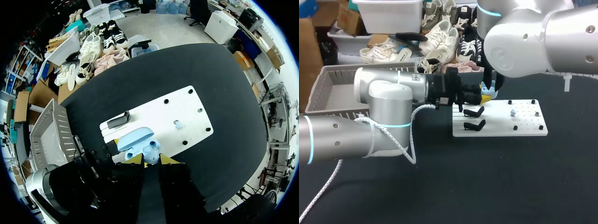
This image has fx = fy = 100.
How much farther from the viewer is the spot at pixel 202,70 than the blue earbud seen at 150,150?
7.2 inches
Let me know the depth of the spot at pixel 182,51.
11.8 inches
Distance between the spot at pixel 182,51 and the blue earbud seen at 150,150 please
14.4 inches
From where the camera is, is the spot at pixel 144,185 the more distant one compared to the spot at pixel 76,163? True or false?
true
Find out if the spot at pixel 122,121 is farther than 7 inches from the camera
True or false?
true
